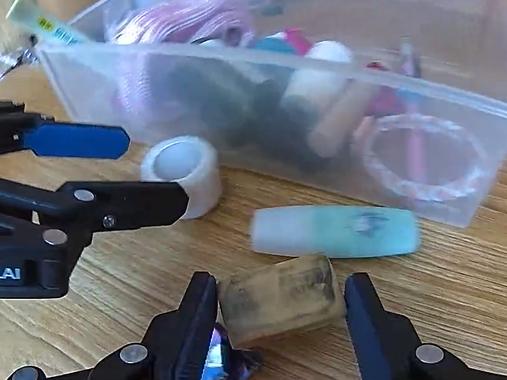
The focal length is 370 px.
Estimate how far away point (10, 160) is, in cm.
23.6
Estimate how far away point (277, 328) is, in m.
0.11
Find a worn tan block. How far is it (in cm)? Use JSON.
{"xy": [278, 302], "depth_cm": 11.6}
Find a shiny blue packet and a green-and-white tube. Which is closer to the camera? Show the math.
Shiny blue packet: pixel (218, 373), depth ≈ 12.5 cm
Green-and-white tube: pixel (336, 231), depth ≈ 15.4 cm
Depths: 12.5 < 15.4
Closer to the camera: shiny blue packet
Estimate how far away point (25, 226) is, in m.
0.09
